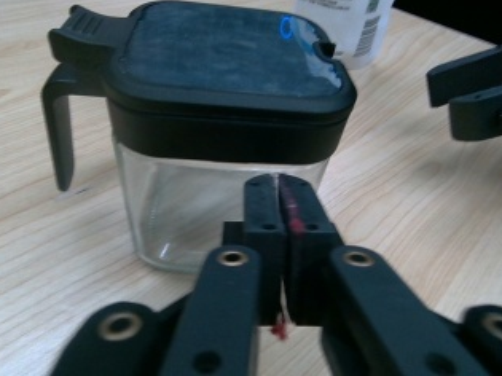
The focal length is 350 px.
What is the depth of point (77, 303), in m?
0.135
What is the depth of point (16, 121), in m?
0.208
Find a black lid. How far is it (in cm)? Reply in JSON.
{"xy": [220, 82], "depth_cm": 9.6}
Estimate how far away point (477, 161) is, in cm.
23.3
